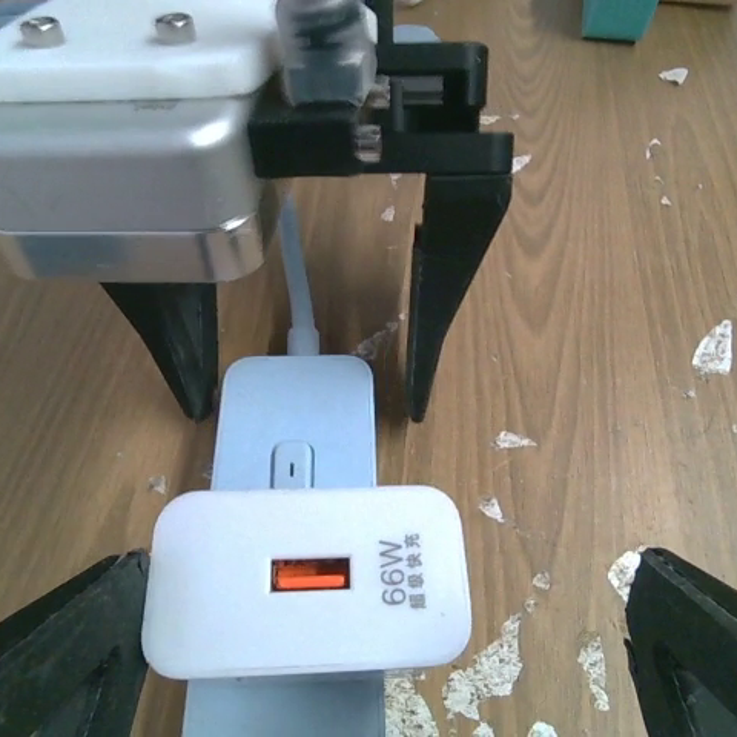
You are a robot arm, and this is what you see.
**Question:** What are the coordinates, in meters, of the white plug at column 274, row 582 in a camera-centered frame with axes x right, y down, z forward?
**Answer:** [-0.016, 0.031, 0.091]

**Question:** Estimate the offset from the camera to the orange port in meters, expressed along x right, y down, z forward.
**Answer:** [-0.010, 0.031, 0.092]

